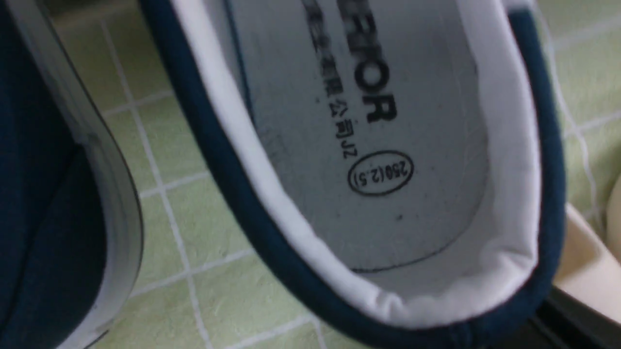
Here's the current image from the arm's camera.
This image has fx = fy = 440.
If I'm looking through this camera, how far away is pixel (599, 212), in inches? 8.2 in.
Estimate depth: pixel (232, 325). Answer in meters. 0.200 m.
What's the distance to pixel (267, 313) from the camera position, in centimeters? 20.1 cm.
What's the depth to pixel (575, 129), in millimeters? 210 mm.
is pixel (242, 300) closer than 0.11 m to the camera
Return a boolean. False
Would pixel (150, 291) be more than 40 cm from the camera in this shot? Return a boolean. False
